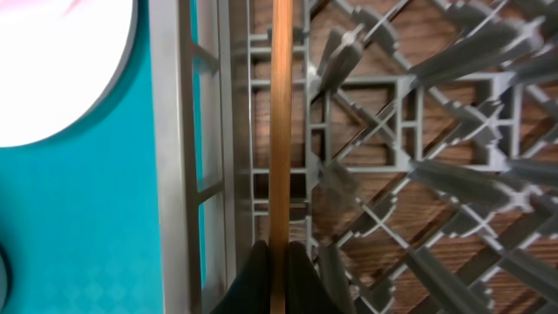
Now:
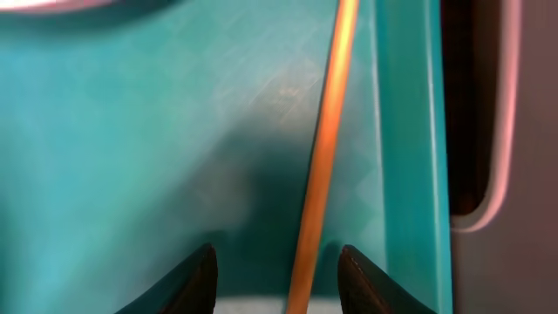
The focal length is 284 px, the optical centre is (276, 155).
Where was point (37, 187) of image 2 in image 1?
[27, 219]
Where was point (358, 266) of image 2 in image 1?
on the gripper
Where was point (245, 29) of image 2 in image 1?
[127, 141]
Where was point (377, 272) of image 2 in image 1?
on the gripper
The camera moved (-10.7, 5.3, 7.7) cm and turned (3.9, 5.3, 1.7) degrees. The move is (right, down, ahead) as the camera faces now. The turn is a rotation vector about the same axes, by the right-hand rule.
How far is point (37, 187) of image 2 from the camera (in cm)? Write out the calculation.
Same point in image 1: (27, 219)
Lens distortion: small
Corrected for the turn = (27, 219) rotated by (-3.9, -5.3, -1.7) degrees = (-27, 255)
Parallax in y = 255 − 187 = 68 px
Pixels from centre = 255 − 155 = 100 px
Depth = (focal length × move down − pixels from centre × move ahead) ÷ parallax = (284 × 5.3 − 100 × 7.7) ÷ 68 = (1505.2 − 770) ÷ 68 = 735.2 ÷ 68 = 10.8 cm
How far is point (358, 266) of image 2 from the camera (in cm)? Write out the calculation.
Same point in image 1: it moves with the camera, so can't triangulate
Estimated depth ≈ 7.5 cm
